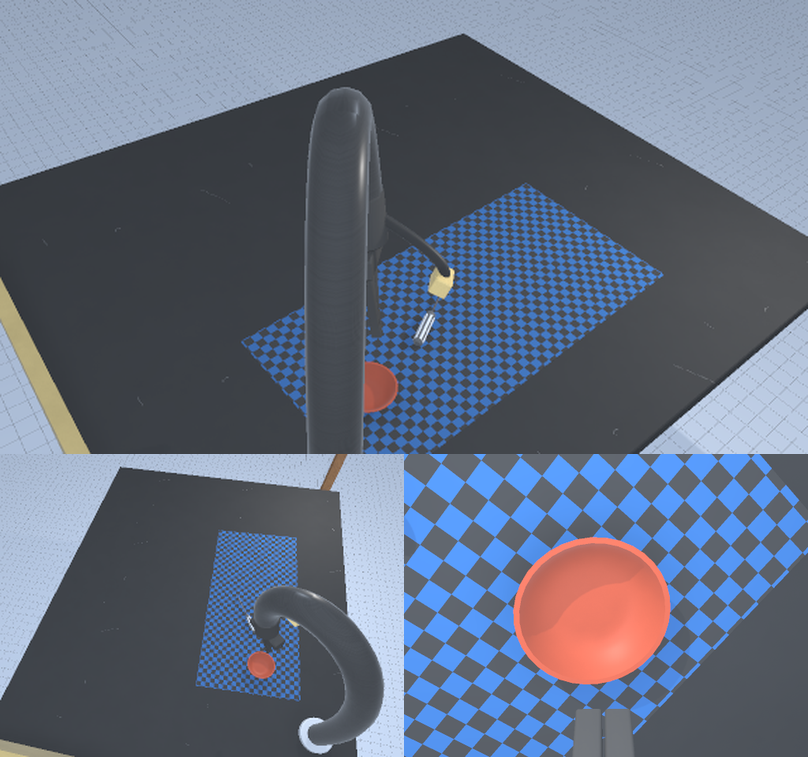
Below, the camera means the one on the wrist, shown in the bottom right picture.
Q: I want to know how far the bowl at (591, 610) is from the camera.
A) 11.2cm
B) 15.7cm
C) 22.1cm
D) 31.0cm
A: C
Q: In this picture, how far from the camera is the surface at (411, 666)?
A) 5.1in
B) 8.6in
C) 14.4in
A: B
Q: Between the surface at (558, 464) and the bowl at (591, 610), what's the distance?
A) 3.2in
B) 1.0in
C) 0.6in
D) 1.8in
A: A
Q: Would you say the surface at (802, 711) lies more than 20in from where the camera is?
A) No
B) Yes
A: A
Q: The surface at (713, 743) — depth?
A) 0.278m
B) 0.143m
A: A
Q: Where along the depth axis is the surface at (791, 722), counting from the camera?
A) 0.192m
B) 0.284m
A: B
